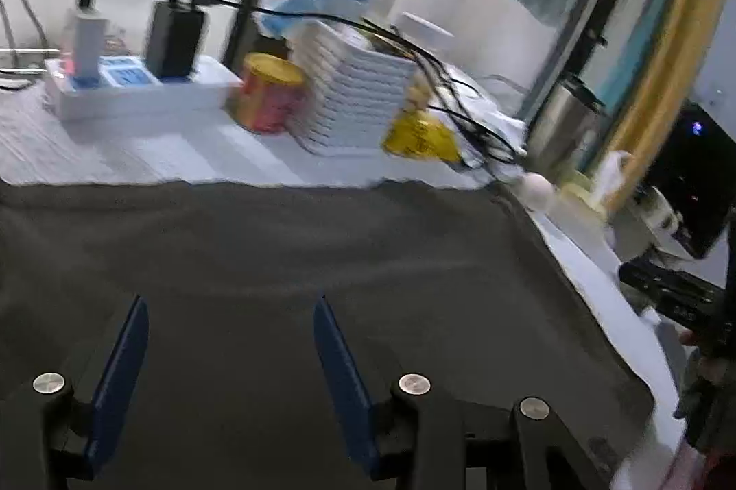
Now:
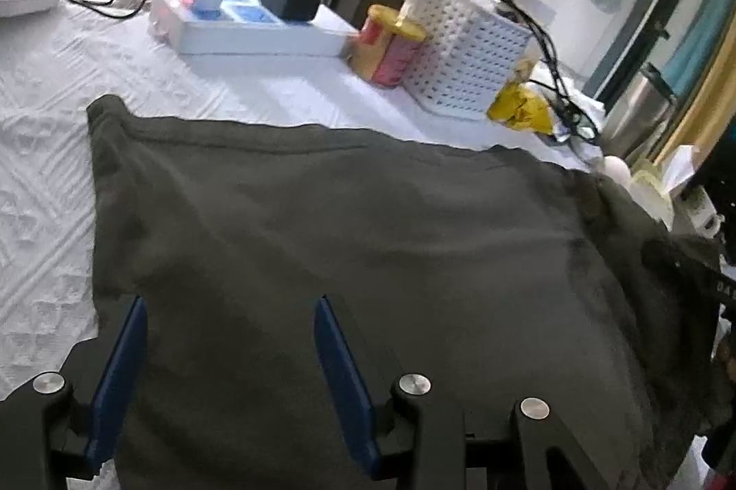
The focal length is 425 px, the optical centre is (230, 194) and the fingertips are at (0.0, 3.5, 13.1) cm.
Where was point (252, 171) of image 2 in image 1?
[100, 230]
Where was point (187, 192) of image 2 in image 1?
[38, 252]
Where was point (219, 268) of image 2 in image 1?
[52, 316]
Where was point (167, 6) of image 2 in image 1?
[52, 77]
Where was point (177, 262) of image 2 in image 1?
[19, 310]
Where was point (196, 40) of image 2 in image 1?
[76, 108]
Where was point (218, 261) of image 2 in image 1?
[52, 312]
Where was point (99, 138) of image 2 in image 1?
out of view
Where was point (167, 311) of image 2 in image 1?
[22, 356]
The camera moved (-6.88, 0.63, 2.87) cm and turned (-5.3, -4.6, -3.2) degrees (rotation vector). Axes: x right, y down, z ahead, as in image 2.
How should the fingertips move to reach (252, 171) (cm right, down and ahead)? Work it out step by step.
Match in image 1: (100, 230)
Lens distortion: small
With the camera's turn undone = (100, 230) rotated by (5.3, 4.6, 3.2) degrees = (136, 184)
Disparity in x = 136 - 252 = -116 px
Pixels from centre = 136 - 230 = -94 px
Depth = (focal length * move right - pixels from centre * move ahead) / disparity = (425 * (-6.88) - (-94) * 2.87) / (-116) = (-2924 - (-269.78)) / (-116) = -2654.22 / (-116) = 22.9 cm
Right of the camera = (x - centre x) * depth / focal length = (252 - 230) * 22.9 / 425 = 1.2 cm
Down from the camera = (y - centre y) * depth / focal length = (171 - 194) * 22.9 / 425 = -1.2 cm
Offset = (right, down, depth) - fingertips = (1.2, -1.2, 22.9) - (0.0, 3.5, 13.1) = (1.2, -4.7, 9.8) cm
Between the fingers? no
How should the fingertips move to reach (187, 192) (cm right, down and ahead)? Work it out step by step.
Match in image 1: (38, 252)
Lens distortion: too large to triangulate
Depth by eye ≈ 19.4 cm
Right of the camera = (x - centre x) * depth / focal length = (187 - 230) * 19.4 / 425 = -2.0 cm
Down from the camera = (y - centre y) * depth / focal length = (192 - 194) * 19.4 / 425 = -0.1 cm
Offset = (right, down, depth) - fingertips = (-2.0, -0.1, 19.4) - (0.0, 3.5, 13.1) = (-2.0, -3.6, 6.3) cm
Between the fingers? no
